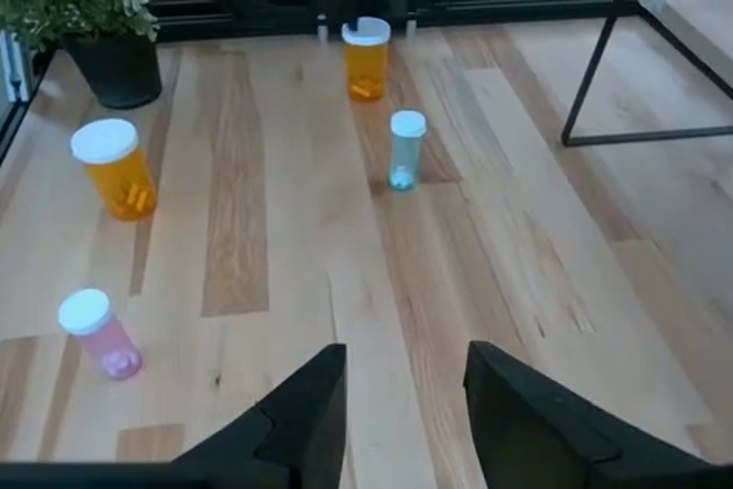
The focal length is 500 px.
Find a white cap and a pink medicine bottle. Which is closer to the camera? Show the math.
White cap: at (103, 140), depth ≈ 35.2 cm
Pink medicine bottle: at (86, 317), depth ≈ 26.3 cm
Compare the depths: 26.3 < 35.2
Answer: pink medicine bottle
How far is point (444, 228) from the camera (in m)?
0.393
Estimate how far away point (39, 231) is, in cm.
38.5
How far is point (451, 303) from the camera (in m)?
0.348
